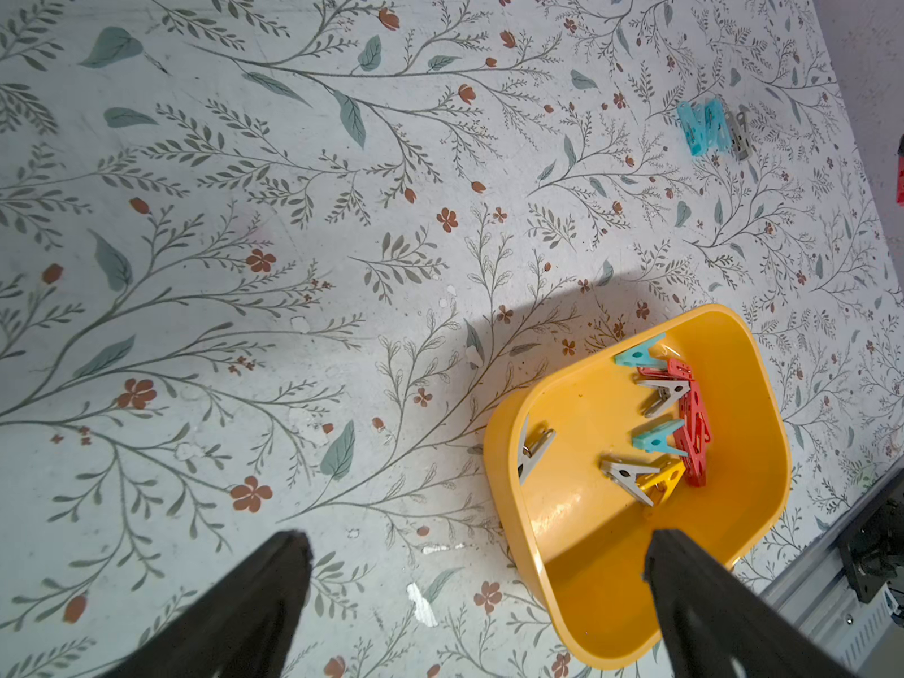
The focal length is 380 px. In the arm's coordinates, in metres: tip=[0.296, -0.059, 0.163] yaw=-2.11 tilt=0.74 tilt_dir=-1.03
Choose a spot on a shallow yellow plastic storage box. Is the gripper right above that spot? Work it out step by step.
Shallow yellow plastic storage box: pixel (577, 526)
Where the gripper would land: (392, 459)
Gap right in the image ≈ 0.138 m
Gap up in the image ≈ -0.053 m
Image right, in the arm's axes = (cos(yaw), sin(yaw)) = (cos(-2.11), sin(-2.11)) = (-0.513, -0.858)
Image up, in the arm's axes = (-sin(yaw), cos(yaw)) = (0.858, -0.513)
Move = gap right * image right + gap up * image up = 0.138 * (-0.513, -0.858) + (-0.053) * (0.858, -0.513) = (-0.116, -0.091) m
New position = tip + move = (0.296, -0.059) + (-0.116, -0.091) = (0.180, -0.150) m
Distance to move = sqrt((-0.116)^2 + (-0.091)^2) = 0.147 m
Lined up (within 0.02 m)? 0.147 >= 0.02, so no
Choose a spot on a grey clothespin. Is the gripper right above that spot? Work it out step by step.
Grey clothespin: pixel (531, 453)
Where the gripper would land: (392, 459)
Gap right in the image ≈ 0.098 m
Gap up in the image ≈ -0.001 m
Image right, in the arm's axes = (cos(yaw), sin(yaw)) = (cos(-2.11), sin(-2.11)) = (-0.513, -0.858)
Image up, in the arm's axes = (-sin(yaw), cos(yaw)) = (0.858, -0.513)
Move = gap right * image right + gap up * image up = 0.098 * (-0.513, -0.858) + (-0.001) * (0.858, -0.513) = (-0.051, -0.084) m
New position = tip + move = (0.296, -0.059) + (-0.051, -0.084) = (0.245, -0.143) m
Distance to move = sqrt((-0.051)^2 + (-0.084)^2) = 0.098 m
Lined up (within 0.02 m)? 0.098 >= 0.02, so no
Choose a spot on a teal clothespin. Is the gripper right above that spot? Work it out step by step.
Teal clothespin: pixel (640, 361)
Where the gripper would land: (392, 459)
Gap right in the image ≈ 0.212 m
Gap up in the image ≈ 0.067 m
Image right, in the arm's axes = (cos(yaw), sin(yaw)) = (cos(-2.11), sin(-2.11)) = (-0.513, -0.858)
Image up, in the arm's axes = (-sin(yaw), cos(yaw)) = (0.858, -0.513)
Move = gap right * image right + gap up * image up = 0.212 * (-0.513, -0.858) + 0.067 * (0.858, -0.513) = (-0.051, -0.216) m
New position = tip + move = (0.296, -0.059) + (-0.051, -0.216) = (0.245, -0.275) m
Distance to move = sqrt((-0.051)^2 + (-0.216)^2) = 0.222 m
Lined up (within 0.02 m)? 0.222 >= 0.02, so no
